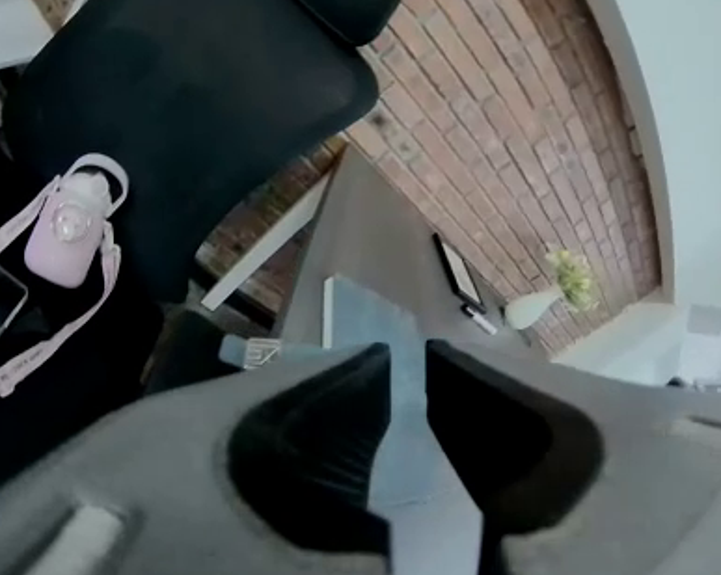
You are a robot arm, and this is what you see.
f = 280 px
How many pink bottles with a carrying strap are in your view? There is one pink bottle with a strap.
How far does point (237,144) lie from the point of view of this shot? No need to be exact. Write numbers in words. three hundred eighty-eight millimetres
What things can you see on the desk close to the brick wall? I can see a flat black-edged object, a small black-and-white object that looks like a marker, and a white vase with flowers.
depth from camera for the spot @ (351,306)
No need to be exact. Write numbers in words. three hundred three millimetres
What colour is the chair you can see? The chair is black.
